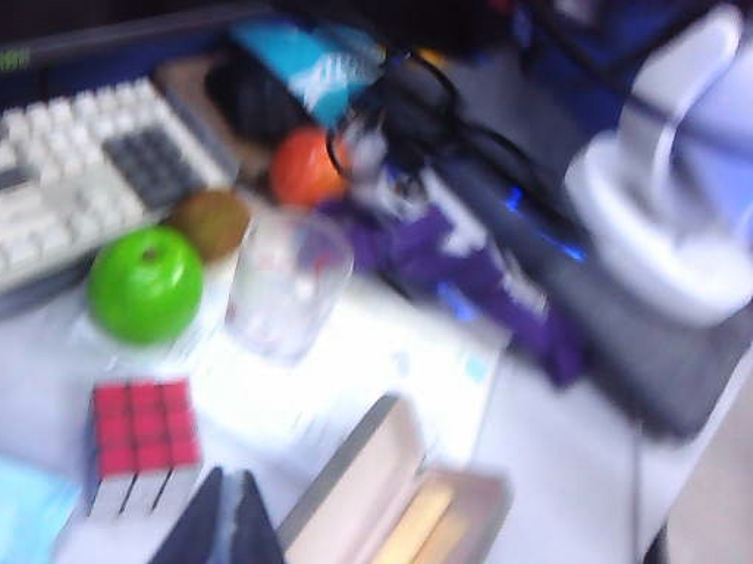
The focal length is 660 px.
The horizontal offset in the image from the tool tip to the case at <397, 511> is 72 millimetres right.
The end-effector-frame vertical offset from the gripper line to the case at <397, 511> comes out to 296 millimetres down.
The along-axis distance from the fingertips to the case at <397, 511> works out to 218 millimetres.
